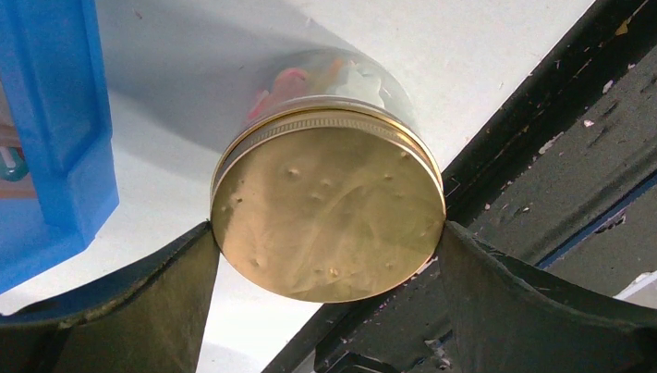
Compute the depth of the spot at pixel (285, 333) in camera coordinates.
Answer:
0.304 m.
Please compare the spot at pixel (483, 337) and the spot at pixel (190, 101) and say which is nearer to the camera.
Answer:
The spot at pixel (483, 337).
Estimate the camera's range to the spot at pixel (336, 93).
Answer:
0.151 m.
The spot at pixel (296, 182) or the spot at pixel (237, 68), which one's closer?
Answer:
The spot at pixel (296, 182).
